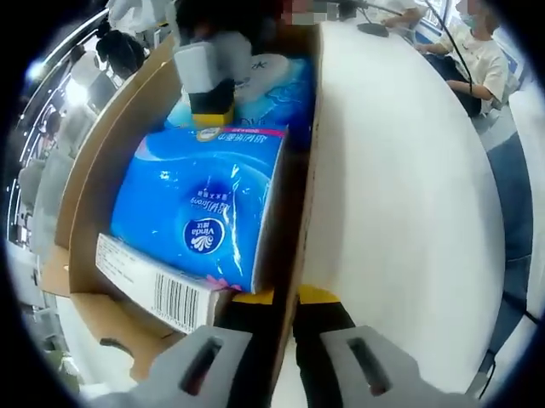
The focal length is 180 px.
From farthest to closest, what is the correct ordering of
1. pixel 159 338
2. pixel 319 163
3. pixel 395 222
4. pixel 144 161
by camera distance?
pixel 319 163 > pixel 395 222 > pixel 144 161 > pixel 159 338

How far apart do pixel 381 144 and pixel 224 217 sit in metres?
0.147

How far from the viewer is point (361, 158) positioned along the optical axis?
0.139m

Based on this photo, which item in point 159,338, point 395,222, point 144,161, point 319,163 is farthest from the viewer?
point 319,163

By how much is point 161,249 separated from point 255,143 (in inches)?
3.09

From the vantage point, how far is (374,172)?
13.4 centimetres

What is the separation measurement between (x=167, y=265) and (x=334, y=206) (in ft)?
0.381

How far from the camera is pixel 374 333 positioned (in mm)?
49

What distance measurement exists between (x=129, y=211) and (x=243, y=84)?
129 mm

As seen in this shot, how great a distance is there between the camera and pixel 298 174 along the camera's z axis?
0.113 metres

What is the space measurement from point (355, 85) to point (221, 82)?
0.174 m

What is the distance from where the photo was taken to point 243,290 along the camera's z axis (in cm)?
7.7

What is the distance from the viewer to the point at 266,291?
84 millimetres

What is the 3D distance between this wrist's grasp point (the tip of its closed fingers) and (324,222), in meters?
0.052

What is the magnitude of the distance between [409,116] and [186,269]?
0.814 feet

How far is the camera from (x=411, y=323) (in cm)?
9.1

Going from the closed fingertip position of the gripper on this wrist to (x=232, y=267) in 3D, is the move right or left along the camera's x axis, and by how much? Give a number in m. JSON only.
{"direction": "left", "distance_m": 0.020}

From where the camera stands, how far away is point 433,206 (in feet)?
0.385

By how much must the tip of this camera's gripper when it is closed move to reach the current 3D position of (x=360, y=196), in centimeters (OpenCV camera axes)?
(6.3, -5.8, 0.5)

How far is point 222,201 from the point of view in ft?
0.274

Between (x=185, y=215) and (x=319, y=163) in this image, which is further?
(x=319, y=163)

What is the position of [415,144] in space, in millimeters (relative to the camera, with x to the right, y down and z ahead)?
(137, -65, 138)

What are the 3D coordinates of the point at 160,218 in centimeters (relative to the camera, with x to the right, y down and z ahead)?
(-6.9, 0.7, 8.5)

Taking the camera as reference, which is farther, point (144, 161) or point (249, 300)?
point (144, 161)

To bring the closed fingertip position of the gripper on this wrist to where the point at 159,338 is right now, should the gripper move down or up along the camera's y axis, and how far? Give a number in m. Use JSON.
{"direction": "down", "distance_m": 0.034}

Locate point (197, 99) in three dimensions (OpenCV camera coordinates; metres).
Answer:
(-0.052, -0.066, 0.088)

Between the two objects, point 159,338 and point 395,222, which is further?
point 395,222
